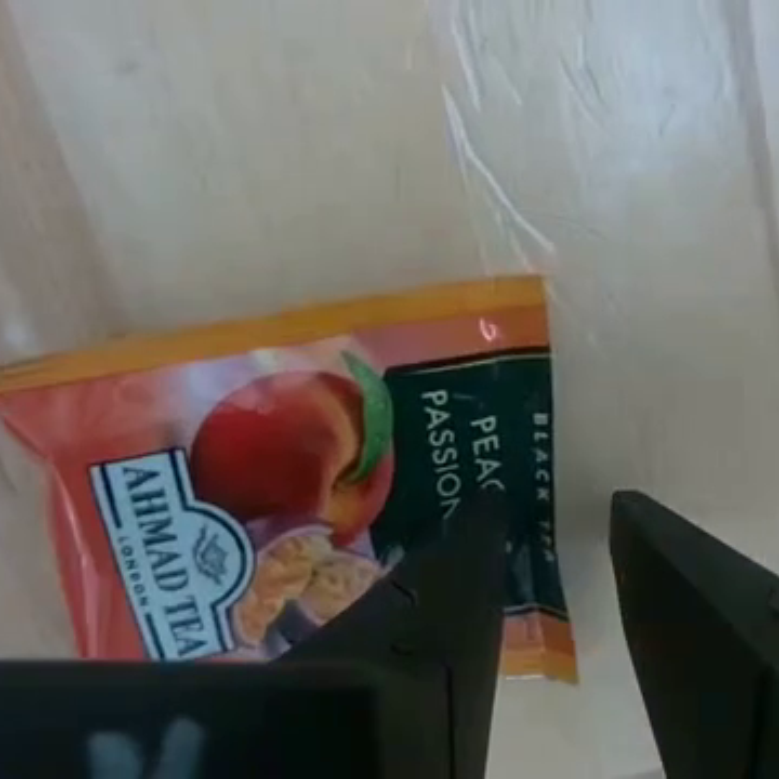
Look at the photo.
Compute the lateral displacement of the orange tea sachet at pixel (284, 509) from the center of the fingertips. Report lengths in centimetres. Use a full sentence.
=> Compared with the fingertips, the orange tea sachet at pixel (284, 509) sits off to the side by 4.0cm left.
